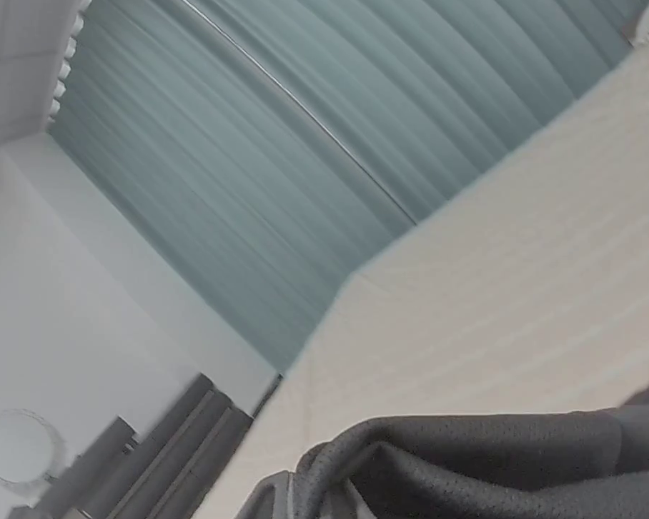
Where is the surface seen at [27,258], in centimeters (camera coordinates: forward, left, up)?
(230.2, 224.9, 4.1)

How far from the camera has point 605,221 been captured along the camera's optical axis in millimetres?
555

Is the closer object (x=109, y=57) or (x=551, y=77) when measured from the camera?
(x=551, y=77)

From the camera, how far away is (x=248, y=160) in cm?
212.0

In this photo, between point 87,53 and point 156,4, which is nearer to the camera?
point 156,4

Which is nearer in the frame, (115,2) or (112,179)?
(115,2)

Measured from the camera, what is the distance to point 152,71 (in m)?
2.04

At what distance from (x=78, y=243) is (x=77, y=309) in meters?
0.49

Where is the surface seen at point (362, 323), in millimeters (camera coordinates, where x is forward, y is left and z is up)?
(1143, -121, -199)

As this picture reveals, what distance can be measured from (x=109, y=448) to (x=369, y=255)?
1.93 metres

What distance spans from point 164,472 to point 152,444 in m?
0.19

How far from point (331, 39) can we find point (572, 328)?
1697 mm

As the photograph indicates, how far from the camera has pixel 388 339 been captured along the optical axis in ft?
2.94

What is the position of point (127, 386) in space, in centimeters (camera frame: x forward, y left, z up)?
(231.4, 139.2, -89.6)

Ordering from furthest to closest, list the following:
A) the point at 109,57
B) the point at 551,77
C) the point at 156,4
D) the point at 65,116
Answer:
the point at 65,116
the point at 109,57
the point at 156,4
the point at 551,77

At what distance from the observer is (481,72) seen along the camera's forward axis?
4.971 ft

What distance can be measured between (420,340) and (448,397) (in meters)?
0.23

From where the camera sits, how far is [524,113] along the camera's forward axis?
152.9 cm

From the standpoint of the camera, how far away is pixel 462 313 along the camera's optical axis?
2.356 feet

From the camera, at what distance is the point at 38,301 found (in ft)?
7.23

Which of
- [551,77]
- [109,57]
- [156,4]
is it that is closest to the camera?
[551,77]

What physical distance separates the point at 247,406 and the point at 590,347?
257.6 centimetres

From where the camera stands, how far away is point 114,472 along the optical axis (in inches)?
69.40
